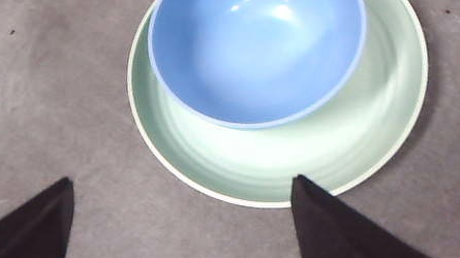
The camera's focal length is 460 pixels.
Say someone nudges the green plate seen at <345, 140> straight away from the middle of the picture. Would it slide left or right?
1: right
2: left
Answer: 1
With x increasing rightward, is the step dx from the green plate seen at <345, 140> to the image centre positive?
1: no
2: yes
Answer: 1
